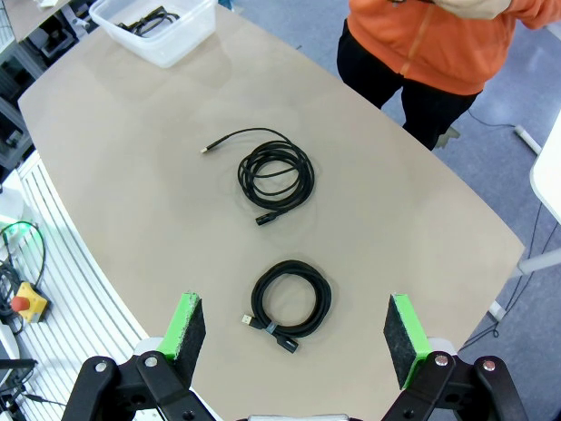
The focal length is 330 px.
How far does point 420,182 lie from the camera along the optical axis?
0.562 meters

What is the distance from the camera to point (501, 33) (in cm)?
46.6

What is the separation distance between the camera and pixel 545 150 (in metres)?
0.581

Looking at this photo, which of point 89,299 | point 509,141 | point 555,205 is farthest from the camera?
point 509,141

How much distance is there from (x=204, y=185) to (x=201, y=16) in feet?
1.241

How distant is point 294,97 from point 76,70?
610 mm

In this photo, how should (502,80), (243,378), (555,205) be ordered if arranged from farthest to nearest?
1. (502,80)
2. (555,205)
3. (243,378)

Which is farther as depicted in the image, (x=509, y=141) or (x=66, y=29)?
(x=66, y=29)

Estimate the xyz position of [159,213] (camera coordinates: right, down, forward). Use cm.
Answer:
(-22.0, 0.5, 57.1)

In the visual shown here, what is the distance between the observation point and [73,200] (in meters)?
0.593

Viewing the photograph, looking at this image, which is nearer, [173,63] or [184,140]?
[184,140]

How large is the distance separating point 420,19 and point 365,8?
0.133 m

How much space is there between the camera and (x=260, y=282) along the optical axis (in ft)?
1.662

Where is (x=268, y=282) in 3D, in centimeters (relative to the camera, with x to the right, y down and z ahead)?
(-1.9, 11.3, 50.6)

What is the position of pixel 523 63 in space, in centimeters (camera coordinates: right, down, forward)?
(174.0, -107.2, 174.1)

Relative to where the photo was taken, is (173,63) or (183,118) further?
(173,63)

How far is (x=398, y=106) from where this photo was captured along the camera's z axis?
1.645m

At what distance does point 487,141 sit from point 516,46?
43.24 inches

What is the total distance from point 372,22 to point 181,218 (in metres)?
0.574

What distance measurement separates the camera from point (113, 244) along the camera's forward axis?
55.8 centimetres

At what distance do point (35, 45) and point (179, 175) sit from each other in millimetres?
2421

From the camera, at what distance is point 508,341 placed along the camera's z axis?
1.217 m

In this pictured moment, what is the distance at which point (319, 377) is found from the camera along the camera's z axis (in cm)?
47.0
